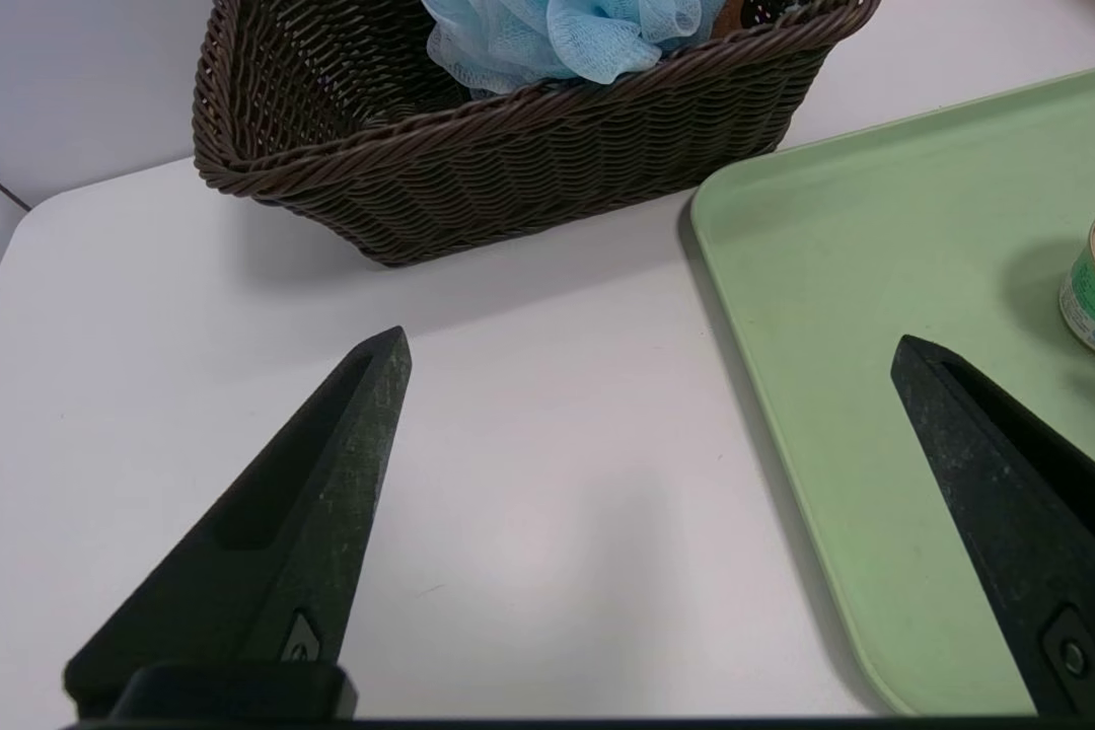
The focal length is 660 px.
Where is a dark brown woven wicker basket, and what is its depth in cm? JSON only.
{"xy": [301, 74], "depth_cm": 37.0}
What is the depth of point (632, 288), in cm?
32.4
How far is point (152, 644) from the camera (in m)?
0.06
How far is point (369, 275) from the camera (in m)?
0.36
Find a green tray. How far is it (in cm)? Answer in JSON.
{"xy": [900, 229], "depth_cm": 31.2}
